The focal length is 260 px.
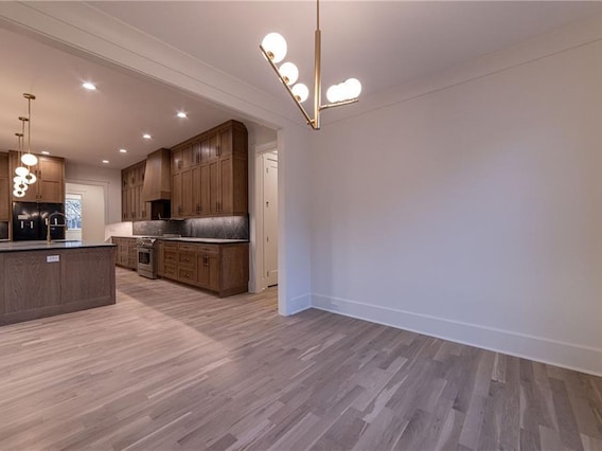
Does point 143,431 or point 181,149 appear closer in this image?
point 143,431

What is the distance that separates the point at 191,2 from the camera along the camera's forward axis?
6.34 feet

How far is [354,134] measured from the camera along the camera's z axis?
11.7 feet

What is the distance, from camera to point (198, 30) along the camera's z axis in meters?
2.21

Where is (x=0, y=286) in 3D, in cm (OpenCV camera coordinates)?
(-376, 76, 314)

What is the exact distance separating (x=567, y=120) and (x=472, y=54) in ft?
3.33

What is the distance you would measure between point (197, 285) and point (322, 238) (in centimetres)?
259

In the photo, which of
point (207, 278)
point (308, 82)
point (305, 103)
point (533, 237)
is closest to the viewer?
point (533, 237)

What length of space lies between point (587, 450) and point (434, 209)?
204 cm

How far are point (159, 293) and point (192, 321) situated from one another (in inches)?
69.5

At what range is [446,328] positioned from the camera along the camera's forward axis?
9.50 feet

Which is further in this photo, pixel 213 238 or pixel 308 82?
pixel 213 238

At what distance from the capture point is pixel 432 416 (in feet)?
5.70

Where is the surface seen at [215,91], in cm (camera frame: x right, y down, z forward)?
(-93, -144, 281)

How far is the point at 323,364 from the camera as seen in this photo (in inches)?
91.8

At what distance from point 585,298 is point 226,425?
2.96 m

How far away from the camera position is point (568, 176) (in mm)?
2339

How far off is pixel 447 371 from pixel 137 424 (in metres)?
2.34

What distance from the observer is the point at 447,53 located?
261 cm

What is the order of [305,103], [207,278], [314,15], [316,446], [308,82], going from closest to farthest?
1. [316,446]
2. [314,15]
3. [308,82]
4. [305,103]
5. [207,278]

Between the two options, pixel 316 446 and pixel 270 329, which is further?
pixel 270 329

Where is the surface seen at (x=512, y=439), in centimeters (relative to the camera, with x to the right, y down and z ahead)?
(121, 123, 157)

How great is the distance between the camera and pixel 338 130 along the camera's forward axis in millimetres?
3711
